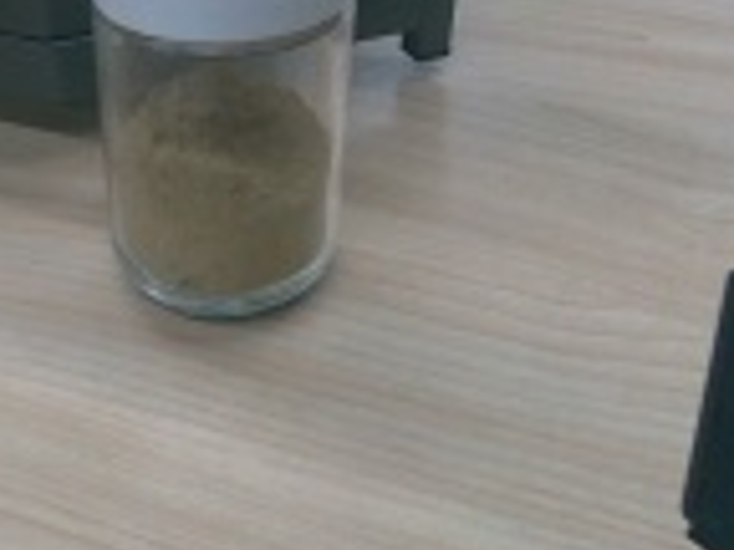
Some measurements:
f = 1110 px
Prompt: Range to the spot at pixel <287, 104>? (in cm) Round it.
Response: 24 centimeters

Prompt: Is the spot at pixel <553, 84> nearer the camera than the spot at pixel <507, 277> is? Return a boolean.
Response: False

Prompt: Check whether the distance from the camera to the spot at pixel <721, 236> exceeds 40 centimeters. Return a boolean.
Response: False

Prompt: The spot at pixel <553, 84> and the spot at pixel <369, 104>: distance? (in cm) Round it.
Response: 6 centimeters

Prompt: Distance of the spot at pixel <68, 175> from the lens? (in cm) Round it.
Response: 32 centimeters

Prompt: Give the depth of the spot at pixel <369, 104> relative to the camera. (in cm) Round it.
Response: 37 centimeters

